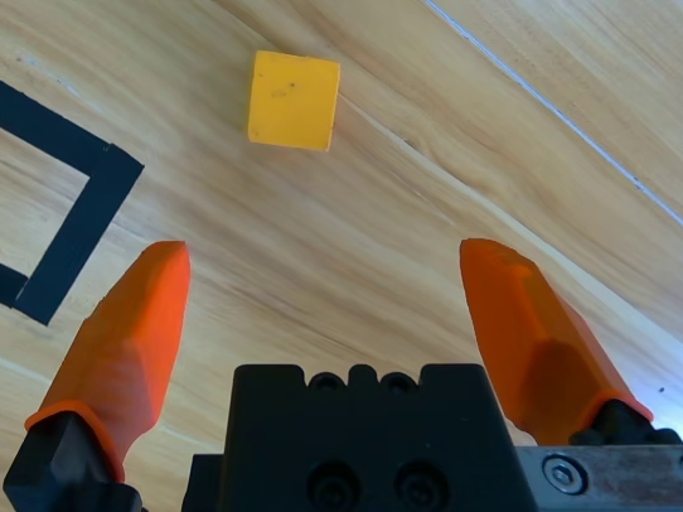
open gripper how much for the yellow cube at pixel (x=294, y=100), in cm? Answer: 4.0cm
